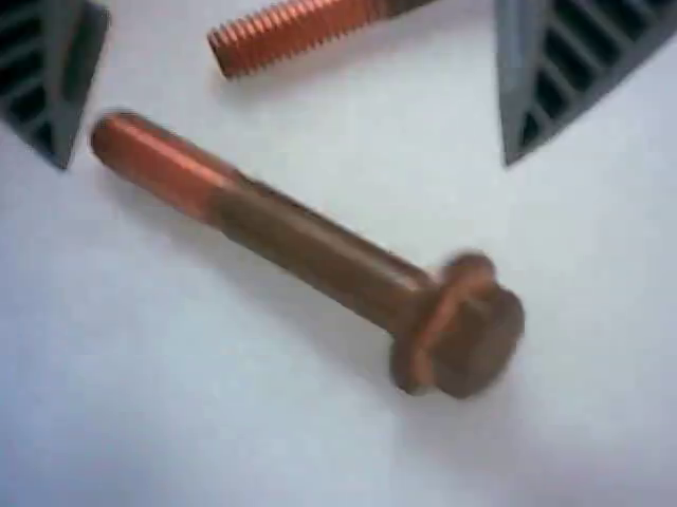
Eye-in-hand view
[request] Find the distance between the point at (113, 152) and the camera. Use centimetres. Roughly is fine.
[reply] 14 centimetres
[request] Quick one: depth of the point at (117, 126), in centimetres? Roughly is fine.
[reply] 14 centimetres
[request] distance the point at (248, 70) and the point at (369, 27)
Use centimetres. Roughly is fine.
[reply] 3 centimetres
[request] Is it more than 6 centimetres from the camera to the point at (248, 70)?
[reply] yes
